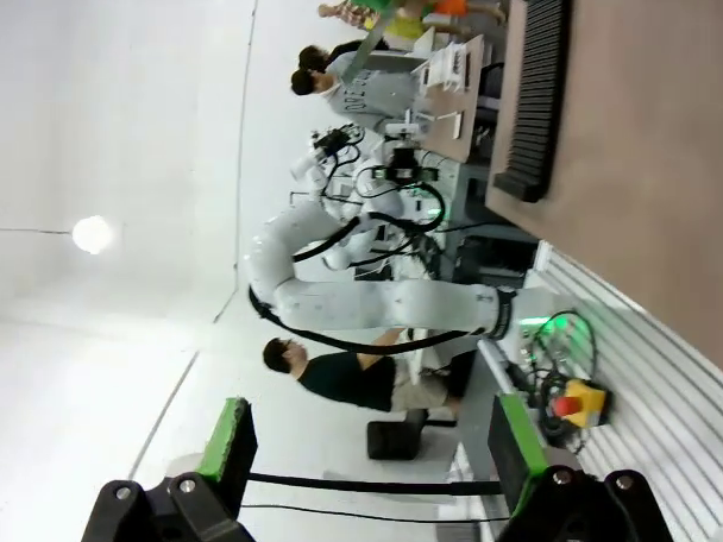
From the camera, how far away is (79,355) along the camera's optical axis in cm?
360.6

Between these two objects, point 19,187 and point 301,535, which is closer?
point 301,535

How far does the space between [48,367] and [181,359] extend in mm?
1409

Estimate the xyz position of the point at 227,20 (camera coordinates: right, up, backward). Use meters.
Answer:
(-1.597, 3.022, -4.376)

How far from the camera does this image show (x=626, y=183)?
51.4 centimetres

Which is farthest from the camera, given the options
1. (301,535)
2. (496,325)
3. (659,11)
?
(301,535)

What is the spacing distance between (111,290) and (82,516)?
3575mm

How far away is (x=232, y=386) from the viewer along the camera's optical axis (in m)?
3.743

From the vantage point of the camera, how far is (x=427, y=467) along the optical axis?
3045 mm

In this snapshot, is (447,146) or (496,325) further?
(447,146)

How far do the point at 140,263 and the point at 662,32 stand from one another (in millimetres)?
5990

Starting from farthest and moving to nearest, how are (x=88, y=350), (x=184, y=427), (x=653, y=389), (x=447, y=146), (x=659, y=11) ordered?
(x=88, y=350)
(x=184, y=427)
(x=447, y=146)
(x=653, y=389)
(x=659, y=11)

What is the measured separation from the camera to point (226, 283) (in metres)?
5.632

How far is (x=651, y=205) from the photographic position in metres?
0.459

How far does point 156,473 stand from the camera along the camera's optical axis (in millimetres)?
2603

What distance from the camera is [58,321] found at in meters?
4.059

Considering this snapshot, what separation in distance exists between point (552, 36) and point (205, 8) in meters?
5.025

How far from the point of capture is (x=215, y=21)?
14.272 feet

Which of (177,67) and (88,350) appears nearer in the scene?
(88,350)

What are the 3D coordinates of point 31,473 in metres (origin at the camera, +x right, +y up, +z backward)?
(-2.412, -1.460, -2.194)

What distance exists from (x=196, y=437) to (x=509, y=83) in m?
3.225

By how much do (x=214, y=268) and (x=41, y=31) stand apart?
420.5cm

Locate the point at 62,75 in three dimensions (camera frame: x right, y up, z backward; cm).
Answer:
(-385.6, 256.9, -416.8)
